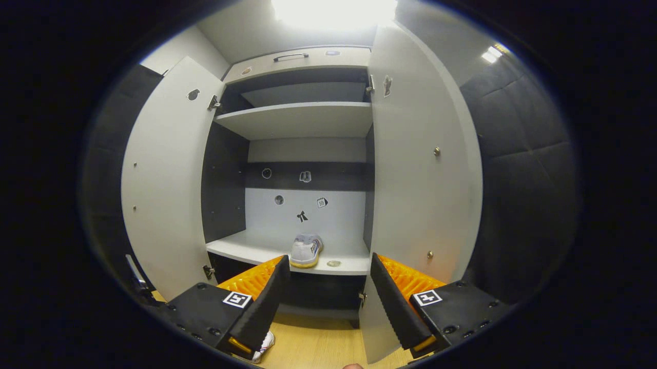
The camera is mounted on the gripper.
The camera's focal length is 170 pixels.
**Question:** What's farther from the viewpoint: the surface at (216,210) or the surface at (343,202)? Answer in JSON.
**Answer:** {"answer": "surface at (343,202)"}

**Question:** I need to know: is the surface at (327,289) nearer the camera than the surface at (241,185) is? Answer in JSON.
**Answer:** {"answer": true}

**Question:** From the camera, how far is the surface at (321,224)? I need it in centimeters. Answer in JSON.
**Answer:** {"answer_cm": 60.6}

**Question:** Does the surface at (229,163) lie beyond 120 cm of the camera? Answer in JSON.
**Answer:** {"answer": false}

